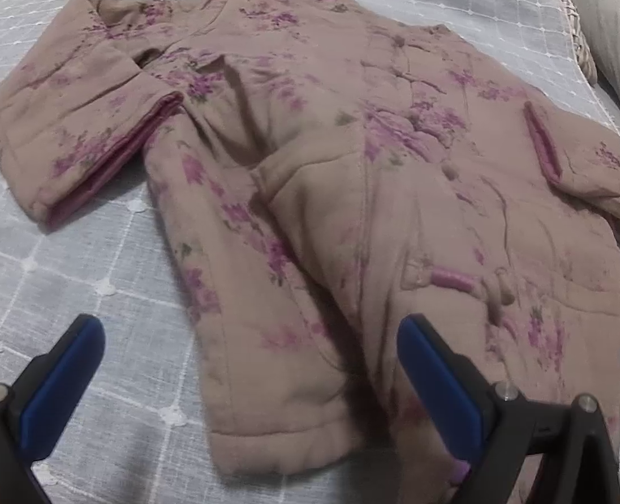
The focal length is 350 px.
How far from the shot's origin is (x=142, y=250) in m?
0.24

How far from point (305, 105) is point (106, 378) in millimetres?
218

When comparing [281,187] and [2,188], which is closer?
[281,187]

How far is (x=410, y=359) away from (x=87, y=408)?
0.20 metres

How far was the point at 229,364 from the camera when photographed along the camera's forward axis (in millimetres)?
146

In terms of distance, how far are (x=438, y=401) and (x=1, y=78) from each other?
0.59m

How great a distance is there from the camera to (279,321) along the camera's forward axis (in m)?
0.17

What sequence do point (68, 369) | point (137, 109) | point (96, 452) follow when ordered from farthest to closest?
1. point (137, 109)
2. point (96, 452)
3. point (68, 369)

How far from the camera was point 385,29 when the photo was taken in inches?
17.34

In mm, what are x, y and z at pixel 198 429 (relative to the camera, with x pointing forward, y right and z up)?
(186, -63, -110)

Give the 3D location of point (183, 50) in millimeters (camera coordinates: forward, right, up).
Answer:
(284, -118, 197)

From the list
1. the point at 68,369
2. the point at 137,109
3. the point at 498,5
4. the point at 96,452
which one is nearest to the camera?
the point at 68,369

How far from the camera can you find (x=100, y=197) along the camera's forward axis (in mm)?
247

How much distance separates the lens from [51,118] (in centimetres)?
22.1

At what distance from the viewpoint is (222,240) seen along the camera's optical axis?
0.18 metres

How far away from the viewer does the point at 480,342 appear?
13.1 cm

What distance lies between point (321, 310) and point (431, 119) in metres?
0.24

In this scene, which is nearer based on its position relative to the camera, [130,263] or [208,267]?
[208,267]

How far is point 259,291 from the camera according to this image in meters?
0.18

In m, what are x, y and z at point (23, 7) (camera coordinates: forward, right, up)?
(0.426, -0.609, 0.538)

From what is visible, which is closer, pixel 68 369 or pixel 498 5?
pixel 68 369

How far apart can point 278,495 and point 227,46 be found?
1.261 ft

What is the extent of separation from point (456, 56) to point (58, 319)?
57.0 centimetres
